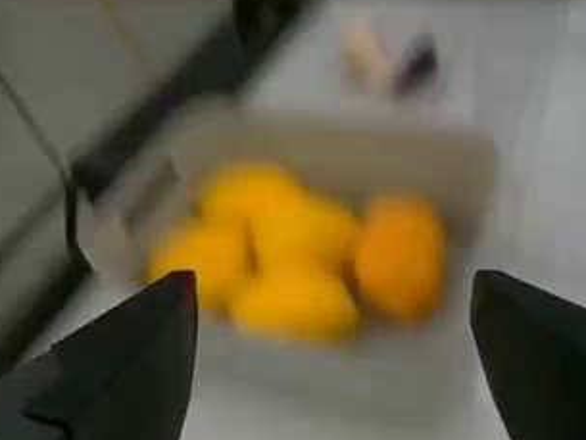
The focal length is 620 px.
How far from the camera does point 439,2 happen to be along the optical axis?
610 millimetres

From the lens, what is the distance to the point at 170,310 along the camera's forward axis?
0.088 m

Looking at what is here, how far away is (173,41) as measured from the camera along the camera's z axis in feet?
8.400

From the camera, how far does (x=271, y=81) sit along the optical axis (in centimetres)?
55.6

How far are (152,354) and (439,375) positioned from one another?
0.718 feet

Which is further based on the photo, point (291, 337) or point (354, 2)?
point (354, 2)

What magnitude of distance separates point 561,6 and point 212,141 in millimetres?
372

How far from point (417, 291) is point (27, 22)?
3.166 metres

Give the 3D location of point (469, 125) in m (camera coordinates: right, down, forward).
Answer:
(0.131, -0.071, 0.464)

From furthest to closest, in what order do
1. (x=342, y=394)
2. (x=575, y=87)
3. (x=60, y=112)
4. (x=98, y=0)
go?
(x=98, y=0)
(x=60, y=112)
(x=575, y=87)
(x=342, y=394)

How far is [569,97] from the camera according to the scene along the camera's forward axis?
468mm

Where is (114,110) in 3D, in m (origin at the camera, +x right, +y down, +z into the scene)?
(-0.651, -0.399, 2.241)

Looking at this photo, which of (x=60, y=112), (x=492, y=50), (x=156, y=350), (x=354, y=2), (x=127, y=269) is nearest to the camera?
(x=156, y=350)

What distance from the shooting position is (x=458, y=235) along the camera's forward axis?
0.369m

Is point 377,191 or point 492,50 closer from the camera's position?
point 377,191

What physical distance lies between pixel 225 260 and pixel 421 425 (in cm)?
13.2

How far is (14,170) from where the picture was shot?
6.804 feet

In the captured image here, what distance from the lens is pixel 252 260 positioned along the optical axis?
35.0 cm

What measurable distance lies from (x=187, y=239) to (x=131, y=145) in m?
0.730

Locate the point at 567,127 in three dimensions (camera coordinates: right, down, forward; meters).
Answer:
(0.196, -0.066, 0.443)

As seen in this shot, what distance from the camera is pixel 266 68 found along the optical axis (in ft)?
1.882

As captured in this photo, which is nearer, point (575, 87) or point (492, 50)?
point (575, 87)

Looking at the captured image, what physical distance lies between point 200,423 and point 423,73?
0.328 metres
